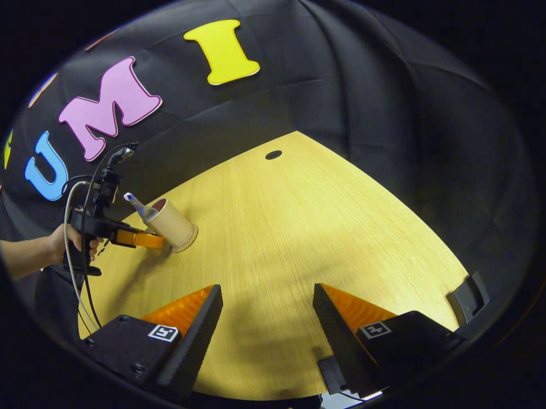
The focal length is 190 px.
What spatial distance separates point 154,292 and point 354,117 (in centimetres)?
75.9

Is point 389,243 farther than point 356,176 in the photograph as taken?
No

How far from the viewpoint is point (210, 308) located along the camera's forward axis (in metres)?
0.10

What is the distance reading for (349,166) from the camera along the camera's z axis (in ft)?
1.21

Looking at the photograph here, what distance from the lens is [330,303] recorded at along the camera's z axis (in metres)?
0.10

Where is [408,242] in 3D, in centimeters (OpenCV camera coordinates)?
(19.2, 5.8, 20.1)

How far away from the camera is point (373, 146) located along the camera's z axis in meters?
0.50

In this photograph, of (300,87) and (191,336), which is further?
(300,87)

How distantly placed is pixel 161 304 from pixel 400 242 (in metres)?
0.43

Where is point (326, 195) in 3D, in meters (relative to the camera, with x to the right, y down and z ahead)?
(0.101, -0.019, 0.331)

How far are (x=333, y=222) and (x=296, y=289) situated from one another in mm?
132

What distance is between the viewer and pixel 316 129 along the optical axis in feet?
1.93

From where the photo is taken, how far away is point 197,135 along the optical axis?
52.8 centimetres

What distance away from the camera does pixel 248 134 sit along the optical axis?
0.59 m

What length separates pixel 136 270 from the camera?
36.0 cm

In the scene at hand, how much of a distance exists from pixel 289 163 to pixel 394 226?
319 millimetres

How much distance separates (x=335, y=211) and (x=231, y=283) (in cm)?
21.6

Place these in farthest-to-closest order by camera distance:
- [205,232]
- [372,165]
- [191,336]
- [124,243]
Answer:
[372,165] → [205,232] → [124,243] → [191,336]

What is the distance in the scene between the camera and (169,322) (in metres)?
0.07

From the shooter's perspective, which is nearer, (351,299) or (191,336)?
(191,336)

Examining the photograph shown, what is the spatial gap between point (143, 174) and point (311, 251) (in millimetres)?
648

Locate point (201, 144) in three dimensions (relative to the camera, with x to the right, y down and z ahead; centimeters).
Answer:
(-23.8, -23.6, 55.6)

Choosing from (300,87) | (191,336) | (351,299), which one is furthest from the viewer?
(300,87)
